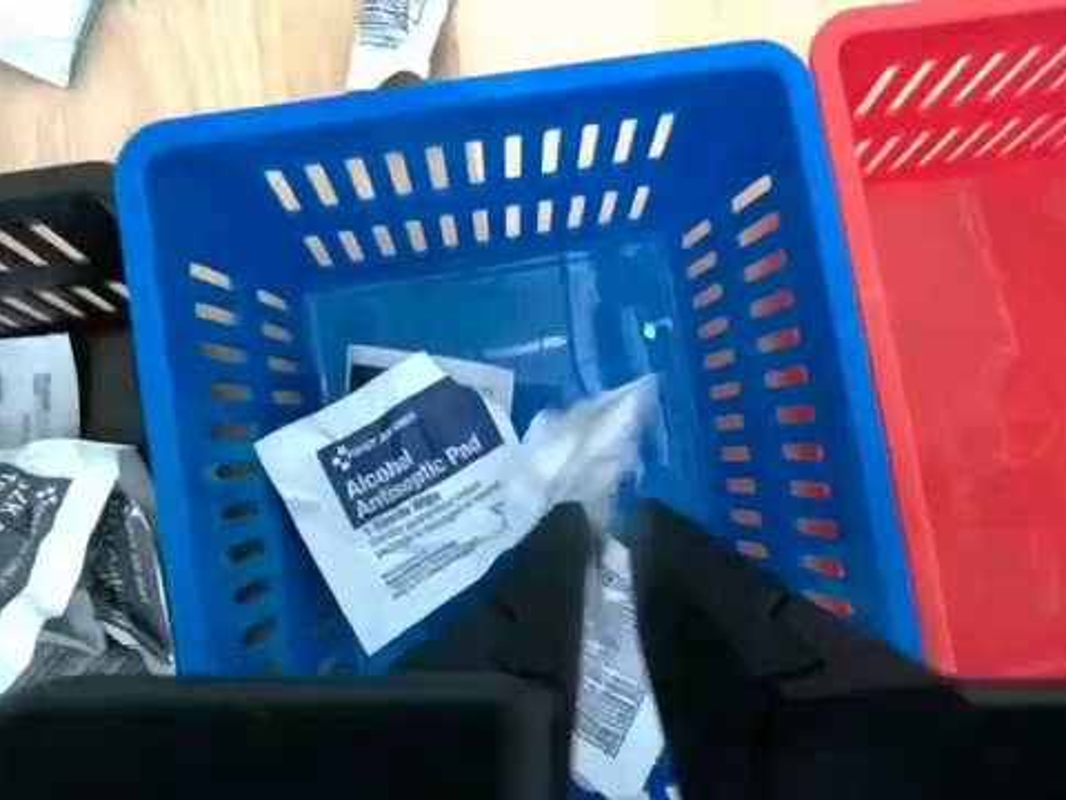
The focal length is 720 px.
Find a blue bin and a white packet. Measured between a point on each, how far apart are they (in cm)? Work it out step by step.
Blue bin: pixel (562, 223), depth ≈ 15.7 cm
White packet: pixel (385, 467), depth ≈ 14.3 cm
Difference across the image ≈ 6.3 cm
Depth difference = 15.7 - 14.3 = 1.4 cm
Straight-line distance = √(difference across the image² + depth difference²) = √(6.3² + 1.4²) = 6.5 cm
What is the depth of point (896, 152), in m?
0.160
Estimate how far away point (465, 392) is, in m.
0.152
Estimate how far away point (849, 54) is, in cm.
12.3
